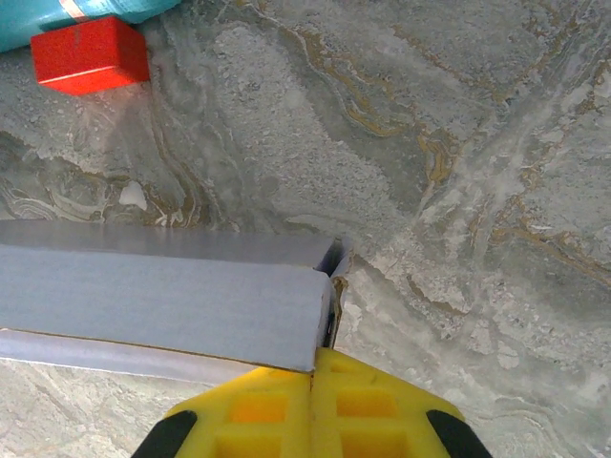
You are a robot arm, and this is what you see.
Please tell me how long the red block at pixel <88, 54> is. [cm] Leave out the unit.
6.8
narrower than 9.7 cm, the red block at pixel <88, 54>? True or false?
true
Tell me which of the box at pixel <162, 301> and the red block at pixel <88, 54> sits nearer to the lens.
box
